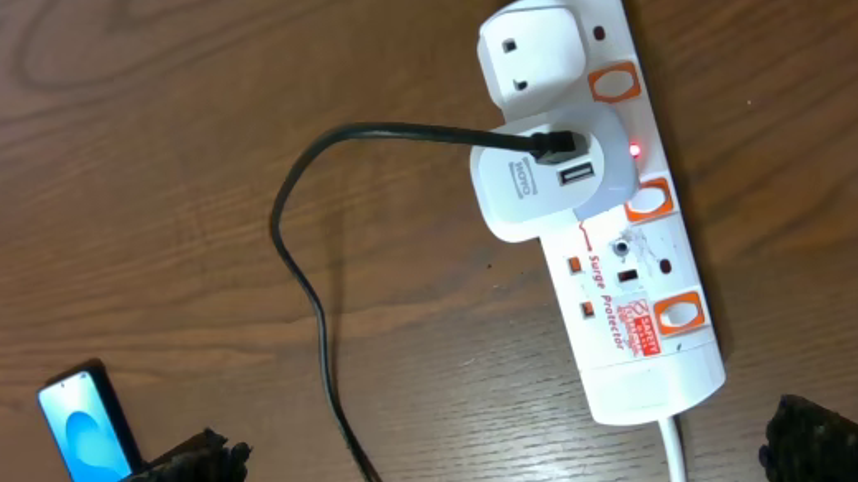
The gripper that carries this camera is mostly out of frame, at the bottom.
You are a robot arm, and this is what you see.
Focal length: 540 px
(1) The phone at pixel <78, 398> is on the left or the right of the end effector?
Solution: Left.
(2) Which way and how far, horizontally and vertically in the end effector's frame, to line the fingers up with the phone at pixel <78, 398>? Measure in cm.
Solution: Left by 30.6 cm and down by 18.8 cm.
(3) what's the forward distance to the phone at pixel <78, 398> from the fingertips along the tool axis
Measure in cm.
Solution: 25.0 cm.
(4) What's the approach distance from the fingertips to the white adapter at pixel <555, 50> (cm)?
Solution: 18.6 cm.
